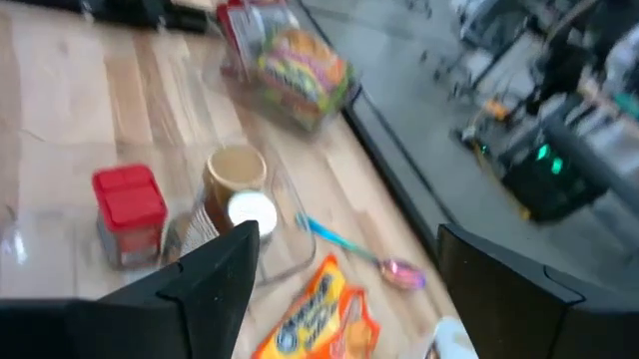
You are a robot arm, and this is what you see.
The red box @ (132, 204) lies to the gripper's left.
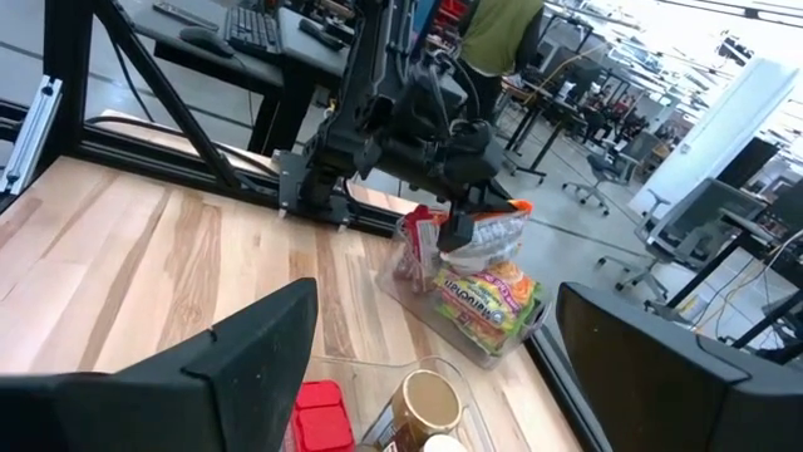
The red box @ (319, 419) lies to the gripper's left.
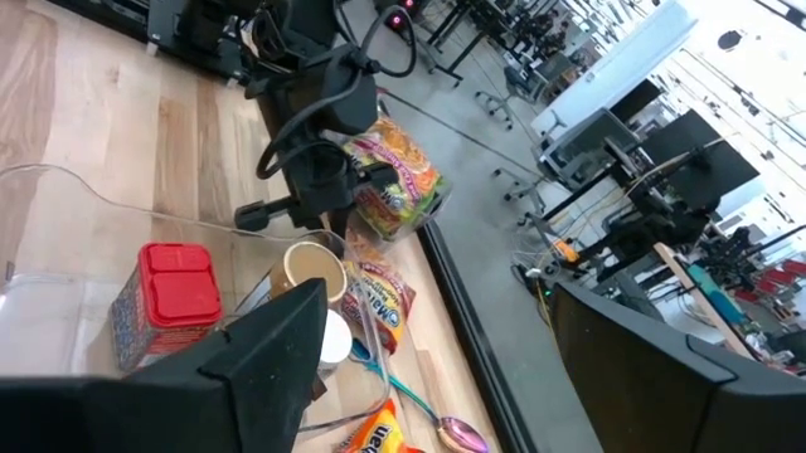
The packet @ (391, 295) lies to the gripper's left.
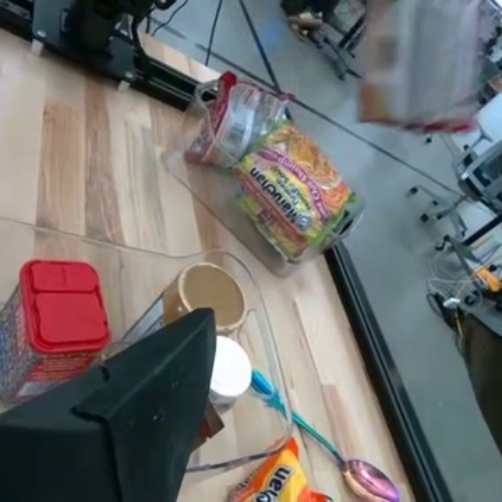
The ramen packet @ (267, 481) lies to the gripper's left.
